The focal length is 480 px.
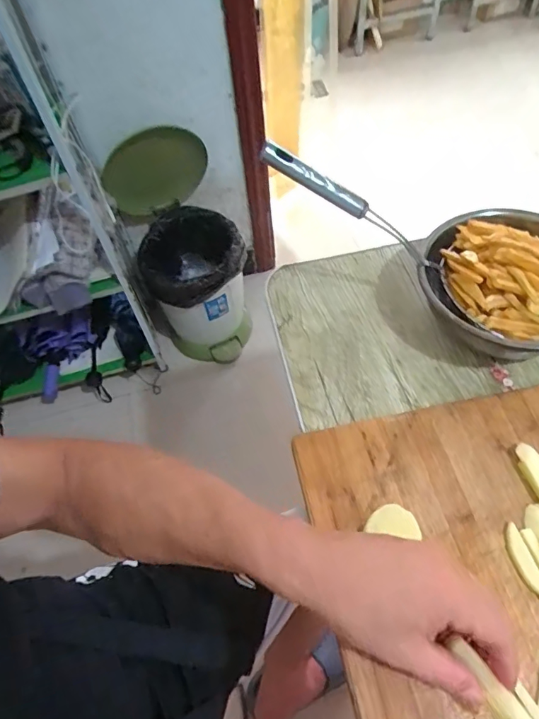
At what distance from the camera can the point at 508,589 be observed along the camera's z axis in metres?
0.360

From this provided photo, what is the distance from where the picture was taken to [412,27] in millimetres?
2162

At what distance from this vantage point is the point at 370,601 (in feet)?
0.956

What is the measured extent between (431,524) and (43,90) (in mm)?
959

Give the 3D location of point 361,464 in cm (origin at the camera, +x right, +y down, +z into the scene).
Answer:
(8.1, 9.3, 42.5)

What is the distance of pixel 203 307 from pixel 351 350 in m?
0.754

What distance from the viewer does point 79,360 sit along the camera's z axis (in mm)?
1351

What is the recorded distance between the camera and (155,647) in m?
0.494

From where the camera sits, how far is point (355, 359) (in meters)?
0.509

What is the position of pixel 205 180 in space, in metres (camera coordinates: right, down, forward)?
(-0.162, -0.455, 1.223)

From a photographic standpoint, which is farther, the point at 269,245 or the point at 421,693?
the point at 269,245

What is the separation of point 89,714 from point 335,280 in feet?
1.591

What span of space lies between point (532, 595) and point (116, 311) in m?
1.166

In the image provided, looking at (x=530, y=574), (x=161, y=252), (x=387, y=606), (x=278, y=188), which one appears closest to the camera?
(x=387, y=606)

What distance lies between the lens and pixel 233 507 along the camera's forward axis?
0.347 meters

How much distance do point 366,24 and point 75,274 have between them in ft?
5.849

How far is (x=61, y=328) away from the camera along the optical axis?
1280mm

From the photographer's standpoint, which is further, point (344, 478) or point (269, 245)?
point (269, 245)

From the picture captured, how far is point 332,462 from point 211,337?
964 millimetres

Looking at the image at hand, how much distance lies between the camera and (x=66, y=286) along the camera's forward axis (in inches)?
40.99

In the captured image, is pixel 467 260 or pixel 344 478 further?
pixel 467 260

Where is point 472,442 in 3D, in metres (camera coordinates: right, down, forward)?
(0.180, 0.074, 0.429)

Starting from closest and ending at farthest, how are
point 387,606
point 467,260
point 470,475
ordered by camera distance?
point 387,606
point 470,475
point 467,260
